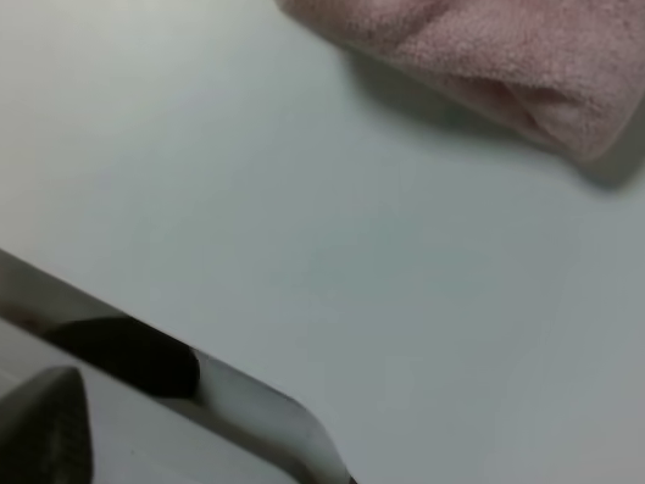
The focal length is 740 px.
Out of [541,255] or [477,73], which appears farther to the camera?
[541,255]

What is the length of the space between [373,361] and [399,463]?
5.0 centimetres

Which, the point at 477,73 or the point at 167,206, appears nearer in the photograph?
the point at 477,73

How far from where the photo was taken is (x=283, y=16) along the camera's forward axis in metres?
0.354

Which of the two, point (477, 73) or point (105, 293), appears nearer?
point (477, 73)

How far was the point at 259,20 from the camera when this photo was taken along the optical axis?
0.356 m

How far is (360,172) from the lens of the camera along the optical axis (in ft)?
1.158

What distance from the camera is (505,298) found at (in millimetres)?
348

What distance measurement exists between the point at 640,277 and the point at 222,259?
0.645 ft

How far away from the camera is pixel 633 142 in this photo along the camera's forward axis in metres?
0.340

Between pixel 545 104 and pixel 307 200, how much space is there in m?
0.119

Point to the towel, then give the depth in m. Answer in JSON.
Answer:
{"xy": [505, 17], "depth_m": 0.281}

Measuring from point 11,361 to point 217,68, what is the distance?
0.272m

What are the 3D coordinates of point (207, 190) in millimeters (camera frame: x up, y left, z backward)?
(25, 55, -362)

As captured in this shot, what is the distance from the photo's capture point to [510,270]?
347 millimetres

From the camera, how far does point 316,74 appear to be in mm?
353

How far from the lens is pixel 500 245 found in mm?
347

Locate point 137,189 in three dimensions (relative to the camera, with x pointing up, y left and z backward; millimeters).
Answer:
(26, 90, -366)
